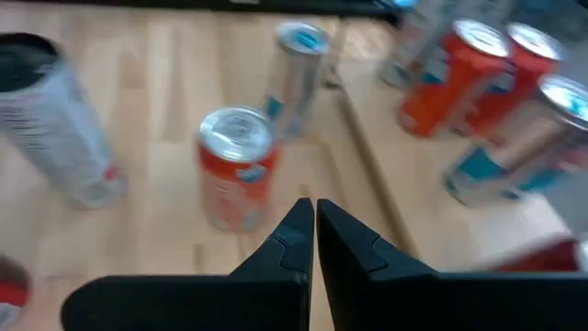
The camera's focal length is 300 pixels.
pixel (162, 85)-pixel (48, 63) closer to camera ... pixel (48, 63)
the red can @ (237, 165) camera distance ... 21.1 cm
pixel (548, 229) depth from viewpoint ... 32.0 cm
less depth (pixel (326, 313) vs pixel (388, 279)) ... pixel (388, 279)
pixel (296, 52) depth estimate ... 27.9 cm
